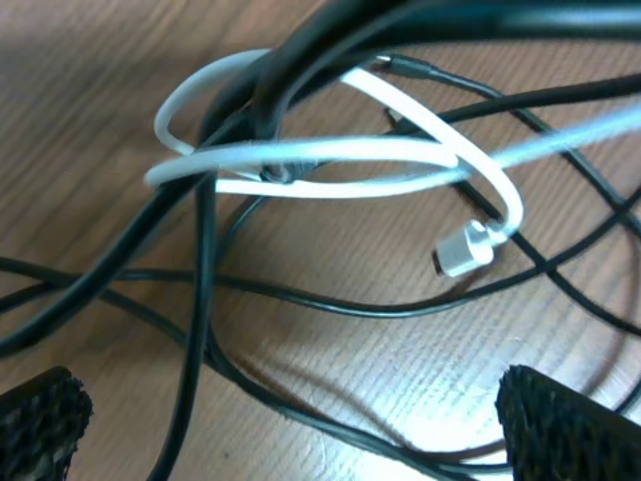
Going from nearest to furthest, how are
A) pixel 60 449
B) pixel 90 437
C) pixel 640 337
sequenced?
1. pixel 60 449
2. pixel 90 437
3. pixel 640 337

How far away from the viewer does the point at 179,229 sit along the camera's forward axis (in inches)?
7.78

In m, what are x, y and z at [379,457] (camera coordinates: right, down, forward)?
(0.026, 0.094, 0.189)

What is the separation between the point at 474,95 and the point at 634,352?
13.9 cm

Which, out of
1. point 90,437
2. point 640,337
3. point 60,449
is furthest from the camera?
point 640,337

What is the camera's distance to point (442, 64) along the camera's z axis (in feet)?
0.71

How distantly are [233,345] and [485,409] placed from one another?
11.5 cm

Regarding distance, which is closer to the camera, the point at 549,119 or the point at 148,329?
the point at 148,329

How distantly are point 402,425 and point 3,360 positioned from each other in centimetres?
18.1

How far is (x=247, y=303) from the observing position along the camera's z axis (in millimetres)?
195

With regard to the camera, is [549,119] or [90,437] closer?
[90,437]

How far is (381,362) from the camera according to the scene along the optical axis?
7.69 inches

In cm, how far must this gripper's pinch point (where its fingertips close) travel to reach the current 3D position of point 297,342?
10.0

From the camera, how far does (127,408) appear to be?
0.18 metres

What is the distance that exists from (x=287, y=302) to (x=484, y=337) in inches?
3.54

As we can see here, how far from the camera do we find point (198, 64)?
0.21 meters

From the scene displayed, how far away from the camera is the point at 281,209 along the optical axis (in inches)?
7.95

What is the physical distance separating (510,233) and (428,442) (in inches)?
4.00

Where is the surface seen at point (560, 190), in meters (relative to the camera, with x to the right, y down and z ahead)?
(0.113, -0.024, 0.212)

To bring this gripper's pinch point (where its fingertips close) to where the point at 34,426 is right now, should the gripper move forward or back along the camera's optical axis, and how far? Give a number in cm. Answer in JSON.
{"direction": "back", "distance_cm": 2.4}

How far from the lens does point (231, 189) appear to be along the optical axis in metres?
0.20

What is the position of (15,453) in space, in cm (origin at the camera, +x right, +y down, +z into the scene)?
(-4.9, 3.5, 6.6)

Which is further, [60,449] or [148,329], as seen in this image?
[148,329]

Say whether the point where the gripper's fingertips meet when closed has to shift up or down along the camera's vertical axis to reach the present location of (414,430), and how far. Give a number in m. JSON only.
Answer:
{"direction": "down", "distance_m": 0.050}

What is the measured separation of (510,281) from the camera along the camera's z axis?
204 mm

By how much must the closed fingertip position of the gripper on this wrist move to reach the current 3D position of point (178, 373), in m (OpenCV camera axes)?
(-0.056, 0.025, 0.094)
